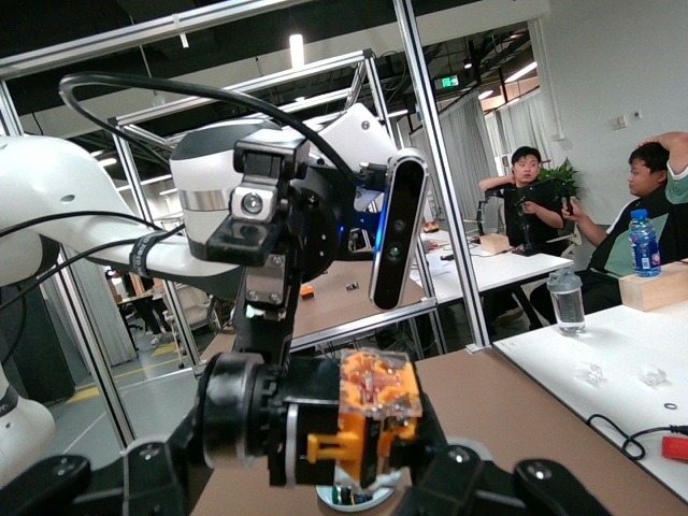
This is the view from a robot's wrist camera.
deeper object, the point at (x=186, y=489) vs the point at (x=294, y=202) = the point at (x=294, y=202)
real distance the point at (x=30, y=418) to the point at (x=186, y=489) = 0.701 metres
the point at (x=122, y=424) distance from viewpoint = 1.283 metres
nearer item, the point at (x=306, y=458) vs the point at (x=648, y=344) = the point at (x=306, y=458)
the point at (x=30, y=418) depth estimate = 0.634 metres
